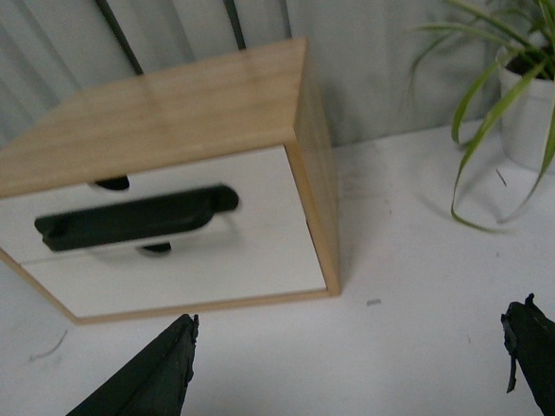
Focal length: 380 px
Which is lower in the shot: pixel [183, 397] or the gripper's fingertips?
pixel [183, 397]
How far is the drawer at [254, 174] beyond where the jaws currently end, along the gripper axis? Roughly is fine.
approximately 22 centimeters
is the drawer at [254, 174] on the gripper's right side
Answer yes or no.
no
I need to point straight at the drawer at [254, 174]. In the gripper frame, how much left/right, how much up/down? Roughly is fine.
5 centimeters left; 5 centimeters down
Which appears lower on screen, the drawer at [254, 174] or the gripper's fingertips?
the gripper's fingertips
